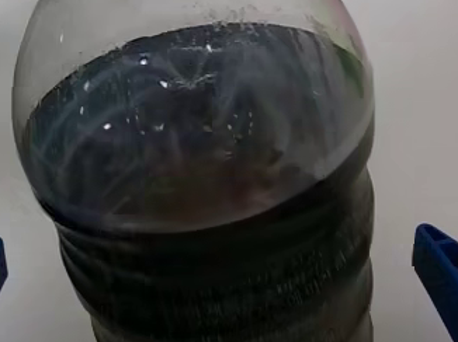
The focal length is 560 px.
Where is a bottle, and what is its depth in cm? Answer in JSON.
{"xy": [198, 132], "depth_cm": 8.1}
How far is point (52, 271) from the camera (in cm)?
23.5
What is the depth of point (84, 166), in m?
0.085
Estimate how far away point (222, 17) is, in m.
0.082
